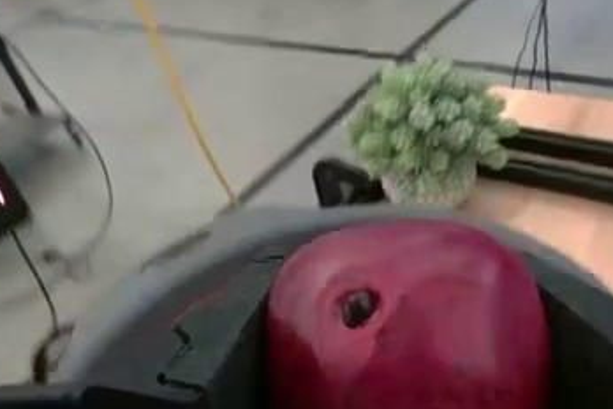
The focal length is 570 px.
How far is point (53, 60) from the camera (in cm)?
379.0
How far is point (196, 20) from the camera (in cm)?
391.3
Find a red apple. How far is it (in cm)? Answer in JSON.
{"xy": [407, 351], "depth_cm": 7.4}
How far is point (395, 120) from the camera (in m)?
0.490
